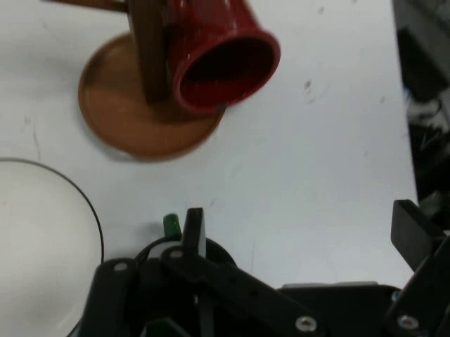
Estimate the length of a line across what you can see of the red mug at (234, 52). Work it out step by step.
Actual size ≈ 9.4 cm
Opposite edges: (167, 59), (280, 49)
Apparent size = √((280 − 167)² + (59 − 49)²) = 113 px
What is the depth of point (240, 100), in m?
0.41
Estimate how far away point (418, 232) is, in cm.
15.7
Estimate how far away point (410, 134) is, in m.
0.91
